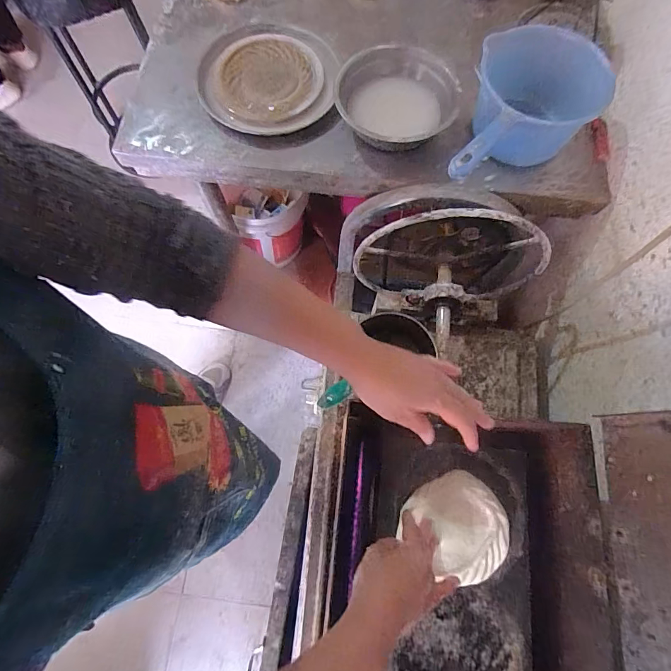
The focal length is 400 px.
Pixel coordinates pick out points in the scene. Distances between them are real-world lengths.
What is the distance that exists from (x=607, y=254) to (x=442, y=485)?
0.448m

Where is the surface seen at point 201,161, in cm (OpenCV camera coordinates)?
(-21.5, -28.0, 63.6)

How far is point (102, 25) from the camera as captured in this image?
1.218 metres

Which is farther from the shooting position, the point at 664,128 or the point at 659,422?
the point at 664,128

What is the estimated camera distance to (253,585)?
1145 millimetres

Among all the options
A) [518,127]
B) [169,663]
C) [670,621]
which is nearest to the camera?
[670,621]

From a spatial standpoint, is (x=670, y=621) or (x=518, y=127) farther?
(x=518, y=127)

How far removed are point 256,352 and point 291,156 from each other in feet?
2.589

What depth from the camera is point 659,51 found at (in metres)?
0.561

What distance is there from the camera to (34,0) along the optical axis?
3.089 ft

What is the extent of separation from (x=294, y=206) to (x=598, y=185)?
79.8 cm

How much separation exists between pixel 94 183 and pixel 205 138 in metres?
0.428

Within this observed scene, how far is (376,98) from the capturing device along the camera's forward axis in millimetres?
666

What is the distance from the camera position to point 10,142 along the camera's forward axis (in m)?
0.221

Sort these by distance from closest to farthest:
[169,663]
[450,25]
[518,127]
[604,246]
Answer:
[518,127]
[604,246]
[450,25]
[169,663]

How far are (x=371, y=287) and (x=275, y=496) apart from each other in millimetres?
827

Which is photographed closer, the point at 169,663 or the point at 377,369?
the point at 377,369

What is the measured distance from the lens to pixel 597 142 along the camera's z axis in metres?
0.641

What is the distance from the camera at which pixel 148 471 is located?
1.080ft

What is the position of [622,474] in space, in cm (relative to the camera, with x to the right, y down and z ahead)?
(29.1, 14.2, 40.1)

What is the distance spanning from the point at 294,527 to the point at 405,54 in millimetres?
804

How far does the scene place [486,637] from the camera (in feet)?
1.459

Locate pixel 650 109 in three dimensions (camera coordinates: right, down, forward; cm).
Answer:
(44.9, -32.2, 56.4)
